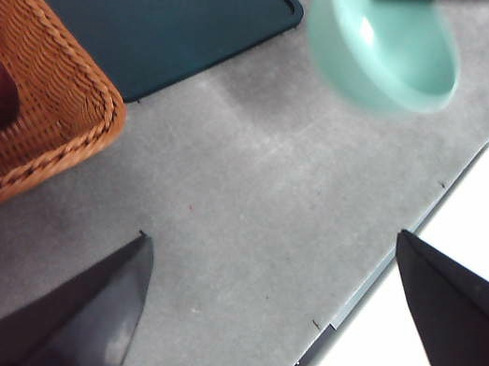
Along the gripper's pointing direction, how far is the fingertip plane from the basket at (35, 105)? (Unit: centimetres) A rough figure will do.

About 23 centimetres.

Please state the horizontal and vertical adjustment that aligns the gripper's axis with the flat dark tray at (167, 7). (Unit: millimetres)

Shift 116 millimetres to the left and 48 millimetres up.

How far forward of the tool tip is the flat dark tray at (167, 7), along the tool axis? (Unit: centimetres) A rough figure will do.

Still 37 centimetres.

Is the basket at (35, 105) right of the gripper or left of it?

My answer: left.

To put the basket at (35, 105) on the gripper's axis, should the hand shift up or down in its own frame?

In the gripper's own frame, the vertical direction toward the basket at (35, 105) is down.

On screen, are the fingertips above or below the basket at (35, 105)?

The fingertips appear below the basket at (35, 105) in the 2D image.

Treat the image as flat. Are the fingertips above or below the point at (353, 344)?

In the image, the fingertips are above the point at (353, 344).

